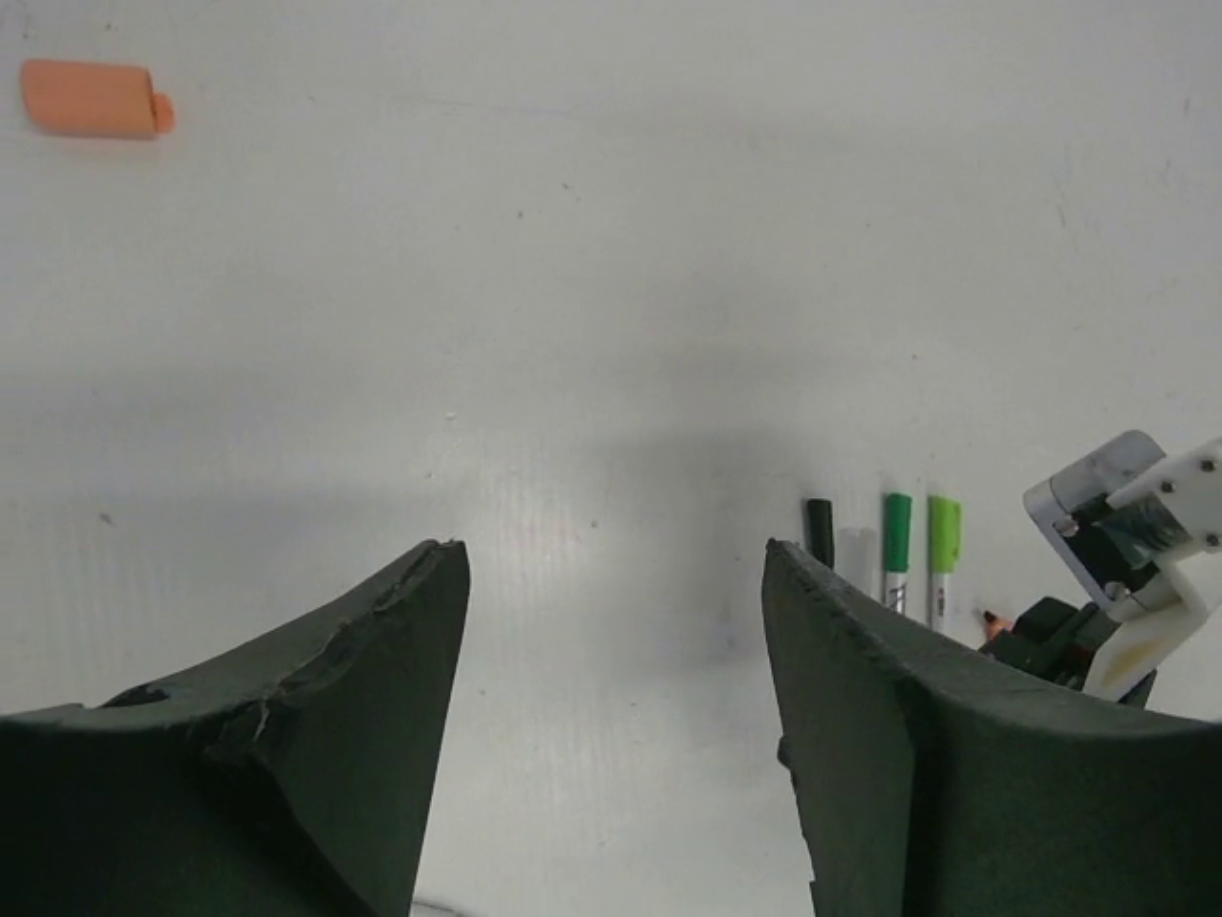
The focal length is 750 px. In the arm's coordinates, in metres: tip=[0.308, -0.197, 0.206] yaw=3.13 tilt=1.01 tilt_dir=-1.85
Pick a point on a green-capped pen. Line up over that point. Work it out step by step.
Green-capped pen: at (944, 511)
Where the gripper would land: (451, 539)
Error right in the picture ≈ 0.262 m
Error up in the picture ≈ 0.014 m
Picture right, in the arm's axes = (cos(yaw), sin(yaw)) = (cos(3.13), sin(3.13)) = (-1.000, 0.012)
Picture up, in the arm's axes = (-sin(yaw), cos(yaw)) = (-0.012, -1.000)
Move = error right * picture right + error up * picture up = 0.262 * (-1.000, 0.012) + 0.014 * (-0.012, -1.000) = (-0.262, -0.011) m
Goal = tip + move = (0.308, -0.197) + (-0.262, -0.011) = (0.046, -0.208) m
Length of the move = sqrt((-0.262)^2 + (-0.011)^2) = 0.262 m
Lined up before the move (within 0.02 m)? 0.262 >= 0.02, so no
